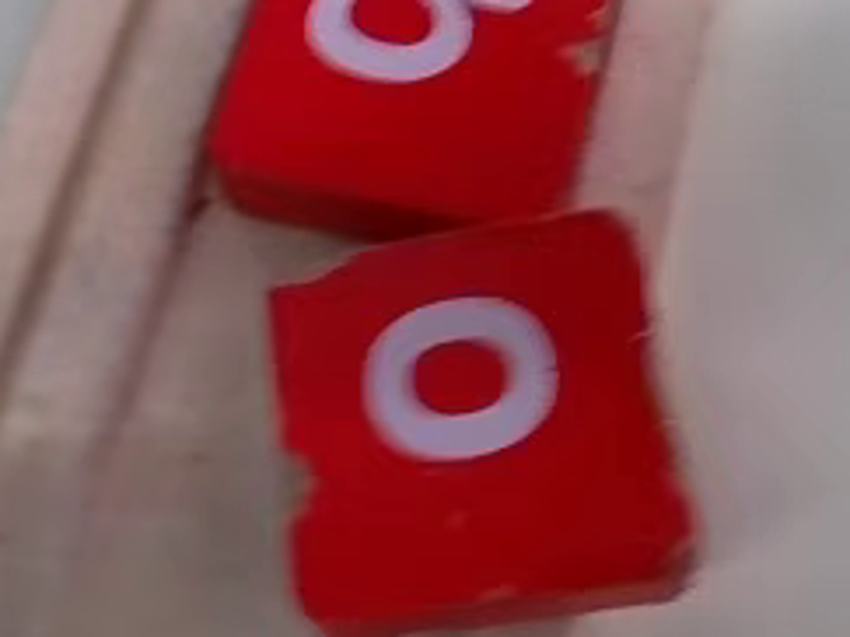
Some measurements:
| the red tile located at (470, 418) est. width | 1.1 inches |
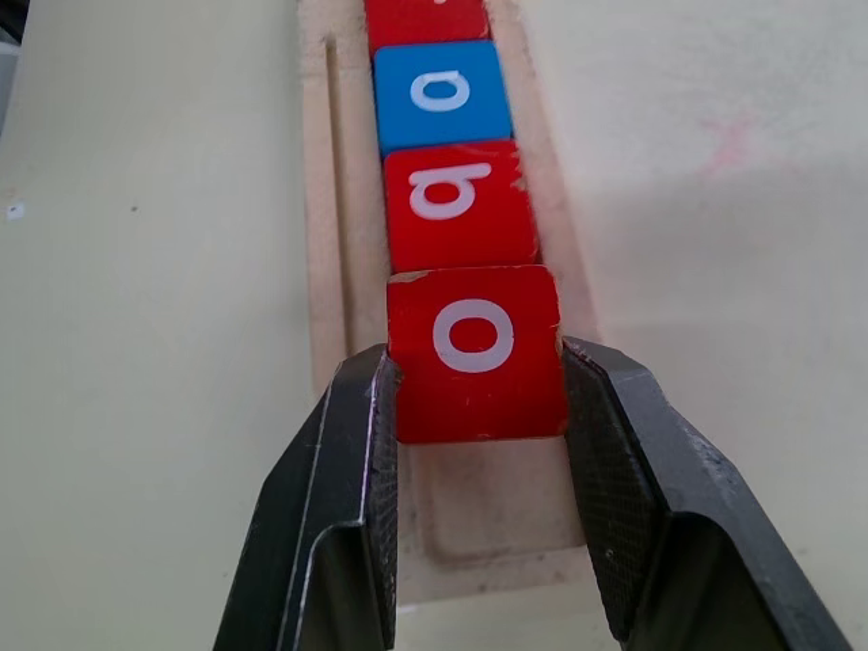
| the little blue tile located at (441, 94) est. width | 1.3 inches |
